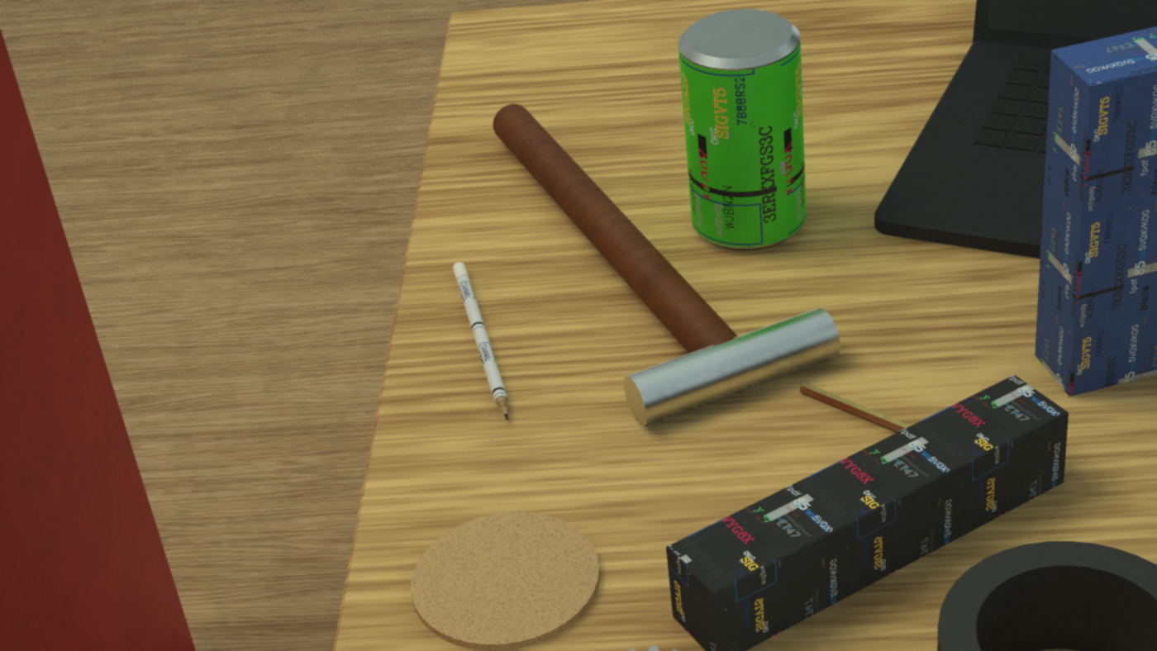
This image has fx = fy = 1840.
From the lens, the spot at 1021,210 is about 102.5 centimeters away.
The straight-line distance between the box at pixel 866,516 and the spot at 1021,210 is 30.3 centimeters.
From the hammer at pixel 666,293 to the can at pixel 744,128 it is 10.0 centimeters.
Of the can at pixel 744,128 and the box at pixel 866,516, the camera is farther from the can.
